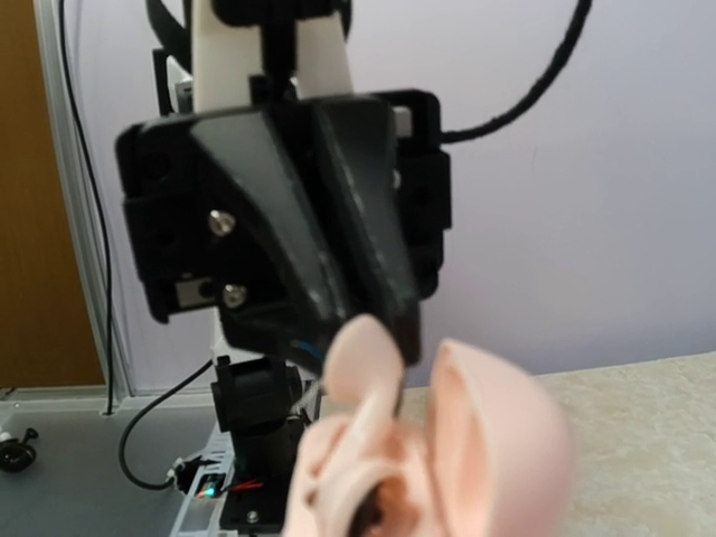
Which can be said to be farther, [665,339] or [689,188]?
[665,339]

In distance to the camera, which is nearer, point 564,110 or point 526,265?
point 564,110

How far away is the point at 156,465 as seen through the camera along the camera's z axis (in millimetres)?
635

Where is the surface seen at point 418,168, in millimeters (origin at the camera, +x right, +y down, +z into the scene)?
(21, -32, 178)

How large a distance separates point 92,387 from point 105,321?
4.90 inches

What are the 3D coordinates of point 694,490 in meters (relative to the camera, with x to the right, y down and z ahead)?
(0.336, 0.218, 0.491)

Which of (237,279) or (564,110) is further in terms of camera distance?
(564,110)

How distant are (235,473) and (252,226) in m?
0.537

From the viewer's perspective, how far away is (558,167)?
2.407 ft

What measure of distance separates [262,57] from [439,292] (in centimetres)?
64.6

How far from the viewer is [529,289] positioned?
30.86 inches

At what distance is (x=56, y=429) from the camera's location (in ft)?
2.382

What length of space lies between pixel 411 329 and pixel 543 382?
2.314ft

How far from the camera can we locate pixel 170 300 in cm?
17.3

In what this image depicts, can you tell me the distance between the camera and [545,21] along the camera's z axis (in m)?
0.674

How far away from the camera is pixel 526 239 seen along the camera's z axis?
0.764 metres

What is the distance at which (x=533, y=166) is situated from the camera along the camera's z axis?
734mm

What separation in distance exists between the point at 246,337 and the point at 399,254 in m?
0.061

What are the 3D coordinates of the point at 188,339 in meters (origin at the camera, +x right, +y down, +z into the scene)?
(-0.237, 0.102, 0.806)

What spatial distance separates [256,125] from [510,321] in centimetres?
71.3

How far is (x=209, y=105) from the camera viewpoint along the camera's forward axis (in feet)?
0.552

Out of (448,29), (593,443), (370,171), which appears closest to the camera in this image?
(370,171)

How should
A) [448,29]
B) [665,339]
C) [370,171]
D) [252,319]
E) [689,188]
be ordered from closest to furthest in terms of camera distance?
[370,171] → [252,319] → [448,29] → [689,188] → [665,339]
